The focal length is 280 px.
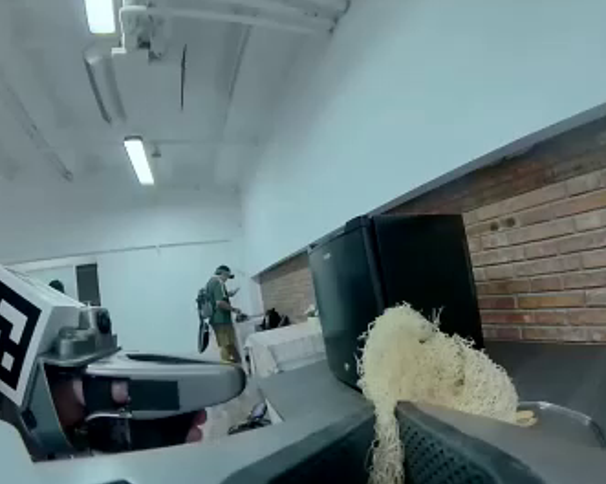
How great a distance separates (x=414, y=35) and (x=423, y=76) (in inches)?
9.04

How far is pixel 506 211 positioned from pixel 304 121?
5.725 feet

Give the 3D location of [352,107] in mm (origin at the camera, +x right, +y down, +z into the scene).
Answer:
(247, -774, 1502)

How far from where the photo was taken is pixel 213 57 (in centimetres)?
232.4

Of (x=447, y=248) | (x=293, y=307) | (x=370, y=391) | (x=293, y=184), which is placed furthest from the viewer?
(x=293, y=307)

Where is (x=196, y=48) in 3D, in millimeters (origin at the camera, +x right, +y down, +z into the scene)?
(-993, -1624, 2200)

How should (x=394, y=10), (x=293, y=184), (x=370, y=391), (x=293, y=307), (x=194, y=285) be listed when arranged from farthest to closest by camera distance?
(x=194, y=285), (x=293, y=307), (x=293, y=184), (x=394, y=10), (x=370, y=391)

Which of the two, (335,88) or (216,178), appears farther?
(216,178)

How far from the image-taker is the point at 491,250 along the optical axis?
0.863 metres

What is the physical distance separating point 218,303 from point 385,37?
334.0 cm

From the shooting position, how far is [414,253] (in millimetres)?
678

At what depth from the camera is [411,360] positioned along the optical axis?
0.331 ft

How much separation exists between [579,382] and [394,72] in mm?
1387

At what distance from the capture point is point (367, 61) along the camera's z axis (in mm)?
1352

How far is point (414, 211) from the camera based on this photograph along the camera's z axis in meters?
1.263

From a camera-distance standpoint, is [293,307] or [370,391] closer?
[370,391]

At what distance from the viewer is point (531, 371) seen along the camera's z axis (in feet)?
1.656

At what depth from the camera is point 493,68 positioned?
26.54 inches

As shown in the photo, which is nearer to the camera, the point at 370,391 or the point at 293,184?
the point at 370,391

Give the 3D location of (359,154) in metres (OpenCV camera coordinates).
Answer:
(0.289, -0.476, 1.454)

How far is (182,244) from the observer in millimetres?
4342

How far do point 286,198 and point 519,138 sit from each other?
83.70 inches

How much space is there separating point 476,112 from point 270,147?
8.503 ft
